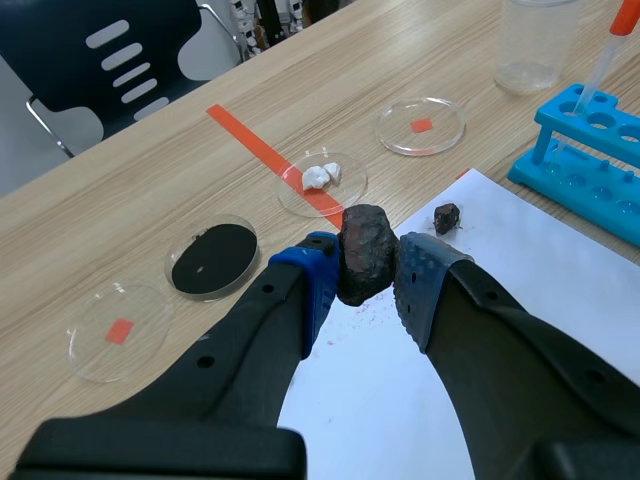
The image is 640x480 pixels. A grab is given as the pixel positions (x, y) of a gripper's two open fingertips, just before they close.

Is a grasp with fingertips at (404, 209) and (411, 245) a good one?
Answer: No

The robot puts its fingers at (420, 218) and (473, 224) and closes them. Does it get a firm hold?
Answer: Yes

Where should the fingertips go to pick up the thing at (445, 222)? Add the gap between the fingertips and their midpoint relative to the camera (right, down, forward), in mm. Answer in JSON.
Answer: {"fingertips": [[435, 201], [457, 244]], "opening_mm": 50, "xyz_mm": [103, -21, 332]}

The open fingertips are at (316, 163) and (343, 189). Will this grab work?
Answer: Yes

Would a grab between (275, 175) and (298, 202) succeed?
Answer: No

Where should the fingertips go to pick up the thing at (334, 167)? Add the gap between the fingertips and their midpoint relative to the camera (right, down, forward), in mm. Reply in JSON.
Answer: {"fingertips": [[306, 164], [338, 197]], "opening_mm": 62, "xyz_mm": [-2, -67, 390]}

